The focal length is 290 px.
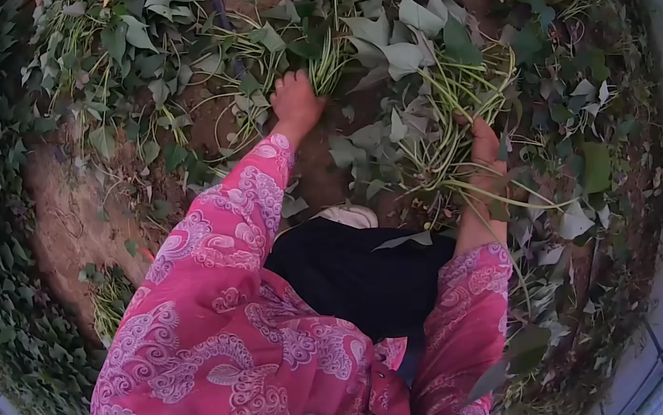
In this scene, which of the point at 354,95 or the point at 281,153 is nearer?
the point at 281,153

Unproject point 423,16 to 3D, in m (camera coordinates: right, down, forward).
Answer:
(0.142, -0.265, 0.337)

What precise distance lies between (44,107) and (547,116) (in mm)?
1326

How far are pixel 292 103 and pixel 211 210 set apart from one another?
0.814ft

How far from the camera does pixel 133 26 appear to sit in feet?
1.225

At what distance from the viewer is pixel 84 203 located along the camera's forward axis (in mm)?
691

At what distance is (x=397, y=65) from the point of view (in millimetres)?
328

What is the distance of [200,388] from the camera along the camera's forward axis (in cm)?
11.8

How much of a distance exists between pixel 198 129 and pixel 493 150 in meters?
0.553

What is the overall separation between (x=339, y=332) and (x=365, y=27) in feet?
1.324

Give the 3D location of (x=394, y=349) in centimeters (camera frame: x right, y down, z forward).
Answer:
(12.3, 26.3, 49.0)

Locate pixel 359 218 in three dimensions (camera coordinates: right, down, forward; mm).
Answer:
(57, 23, 602)

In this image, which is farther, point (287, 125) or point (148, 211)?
point (148, 211)

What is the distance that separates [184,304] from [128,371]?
2.42 inches

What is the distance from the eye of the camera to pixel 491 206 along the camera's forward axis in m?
0.295

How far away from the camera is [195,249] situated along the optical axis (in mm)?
242

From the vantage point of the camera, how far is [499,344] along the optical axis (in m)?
0.251

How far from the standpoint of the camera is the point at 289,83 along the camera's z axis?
0.472 metres

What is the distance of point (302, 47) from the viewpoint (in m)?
0.477

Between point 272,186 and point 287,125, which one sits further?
point 287,125

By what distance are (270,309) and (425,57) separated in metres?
0.384
